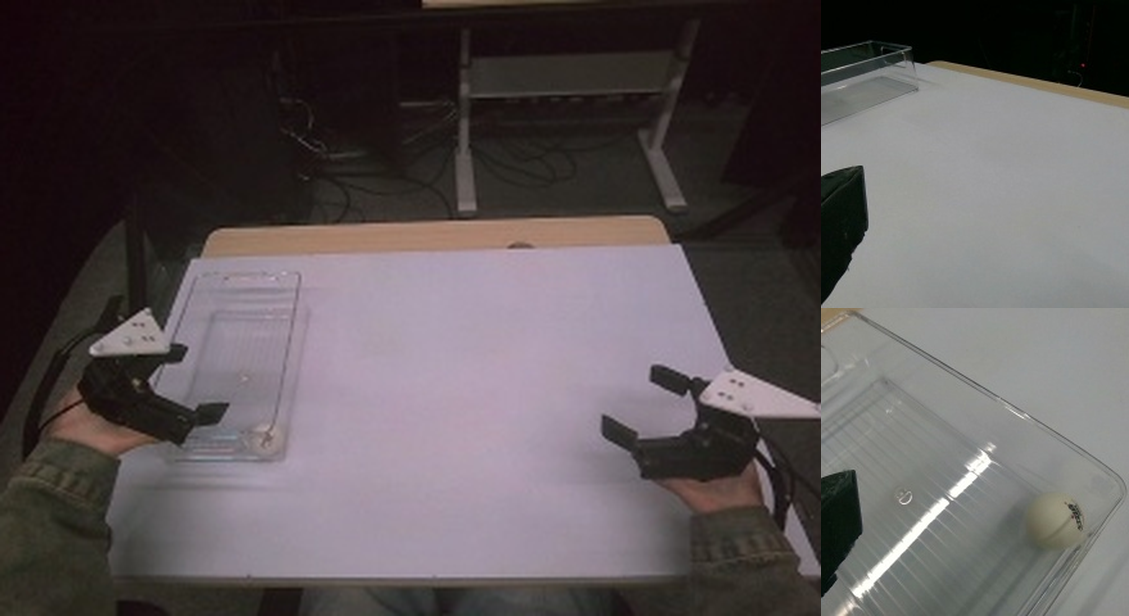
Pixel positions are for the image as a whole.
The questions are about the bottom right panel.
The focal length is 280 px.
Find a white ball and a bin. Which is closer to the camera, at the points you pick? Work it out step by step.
White ball: at (1056, 520), depth ≈ 17.7 cm
Bin: at (968, 390), depth ≈ 29.2 cm
Depths: 17.7 < 29.2
Closer to the camera: white ball
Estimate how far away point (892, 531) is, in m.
0.225
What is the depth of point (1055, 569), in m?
0.205
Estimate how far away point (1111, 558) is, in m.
0.206
